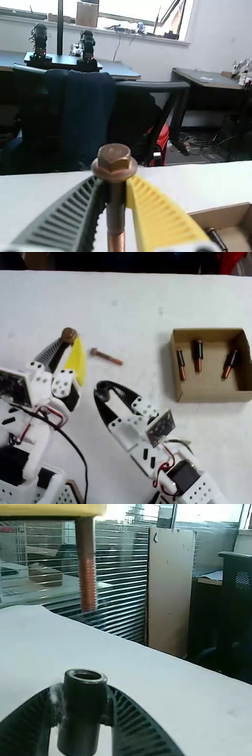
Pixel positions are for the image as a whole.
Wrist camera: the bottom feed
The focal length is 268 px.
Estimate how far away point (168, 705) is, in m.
0.367
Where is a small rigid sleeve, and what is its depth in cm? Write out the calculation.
Position in the image: (82, 709)
Opposite edges: (60, 711), (105, 717)
Apparent size = sqrt((105 - 60)^2 + (717 - 711)^2) = 45 px
Real size ≈ 2.1 cm
Depth = focal length * real size / apparent size = 268 * 2.1 / 45 = 12.5 cm
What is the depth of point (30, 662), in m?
0.438
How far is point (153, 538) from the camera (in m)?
1.450
